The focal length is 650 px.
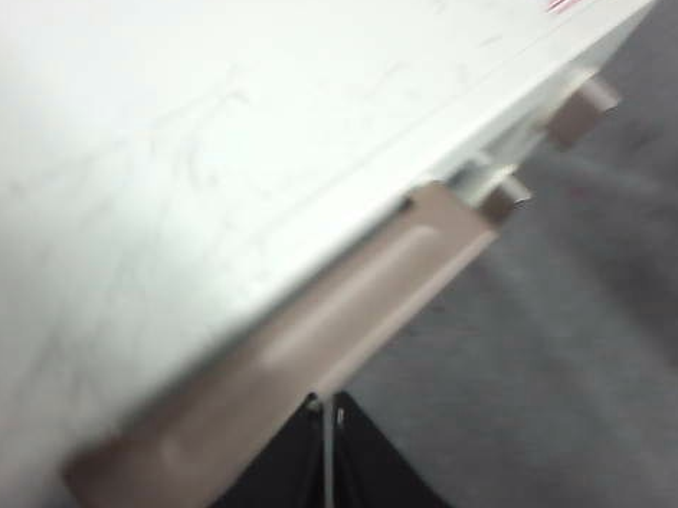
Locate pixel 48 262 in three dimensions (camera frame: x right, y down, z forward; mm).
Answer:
(-67, 2, 151)

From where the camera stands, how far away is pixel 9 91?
0.169 metres

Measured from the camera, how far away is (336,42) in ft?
0.671

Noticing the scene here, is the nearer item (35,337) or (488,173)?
(35,337)

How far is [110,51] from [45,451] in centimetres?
10.8

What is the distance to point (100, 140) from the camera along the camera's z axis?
16.8cm

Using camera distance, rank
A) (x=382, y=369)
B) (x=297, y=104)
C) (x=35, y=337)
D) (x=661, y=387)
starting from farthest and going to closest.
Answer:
(x=661, y=387), (x=382, y=369), (x=297, y=104), (x=35, y=337)

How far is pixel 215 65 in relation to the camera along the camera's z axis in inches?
7.43

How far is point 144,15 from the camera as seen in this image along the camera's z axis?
191mm

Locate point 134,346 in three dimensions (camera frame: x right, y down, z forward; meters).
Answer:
(-0.046, 0.021, 0.147)

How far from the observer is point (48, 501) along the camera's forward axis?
144mm

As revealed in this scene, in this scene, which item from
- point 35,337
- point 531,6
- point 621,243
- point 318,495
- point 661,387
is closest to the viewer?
point 318,495

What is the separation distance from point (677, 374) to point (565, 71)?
0.889ft

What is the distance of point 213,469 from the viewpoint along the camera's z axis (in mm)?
150

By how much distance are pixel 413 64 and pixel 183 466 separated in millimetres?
137

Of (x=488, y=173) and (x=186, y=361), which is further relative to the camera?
(x=488, y=173)

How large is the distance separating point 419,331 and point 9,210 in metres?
0.281

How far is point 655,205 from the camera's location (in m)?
0.493

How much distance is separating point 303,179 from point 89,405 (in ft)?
0.258

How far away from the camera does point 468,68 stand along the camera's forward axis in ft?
0.698

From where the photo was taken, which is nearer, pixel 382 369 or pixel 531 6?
pixel 531 6

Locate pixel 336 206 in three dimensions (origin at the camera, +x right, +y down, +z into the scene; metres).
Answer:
(-0.001, -0.013, 0.177)

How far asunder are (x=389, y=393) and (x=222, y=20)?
24.1cm
